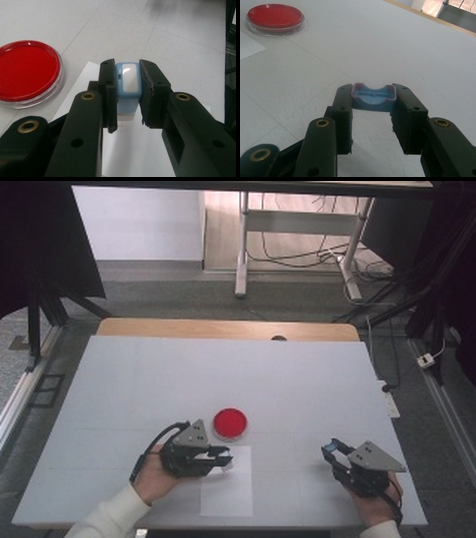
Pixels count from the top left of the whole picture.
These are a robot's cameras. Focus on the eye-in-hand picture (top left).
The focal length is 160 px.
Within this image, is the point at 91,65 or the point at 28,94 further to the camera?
the point at 91,65

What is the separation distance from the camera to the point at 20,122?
6.1 centimetres

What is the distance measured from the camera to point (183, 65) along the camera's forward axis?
20.8 centimetres

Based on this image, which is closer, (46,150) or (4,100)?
(46,150)

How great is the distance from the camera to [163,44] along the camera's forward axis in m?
0.224

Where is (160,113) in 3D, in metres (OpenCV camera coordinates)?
(0.024, 0.014, 0.090)

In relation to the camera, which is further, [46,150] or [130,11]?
[130,11]

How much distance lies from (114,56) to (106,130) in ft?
0.310

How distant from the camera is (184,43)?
230 mm

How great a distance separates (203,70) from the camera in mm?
208

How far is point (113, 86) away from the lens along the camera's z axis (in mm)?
85

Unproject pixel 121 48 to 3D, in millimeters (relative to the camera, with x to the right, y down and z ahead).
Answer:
(4, -52, 211)

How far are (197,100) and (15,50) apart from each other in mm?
186

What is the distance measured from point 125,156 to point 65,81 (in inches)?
3.97

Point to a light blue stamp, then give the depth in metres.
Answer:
(127, 79), 0.102 metres

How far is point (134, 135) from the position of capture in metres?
0.155

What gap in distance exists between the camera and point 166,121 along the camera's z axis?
0.273 ft

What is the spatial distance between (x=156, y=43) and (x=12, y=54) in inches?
7.01
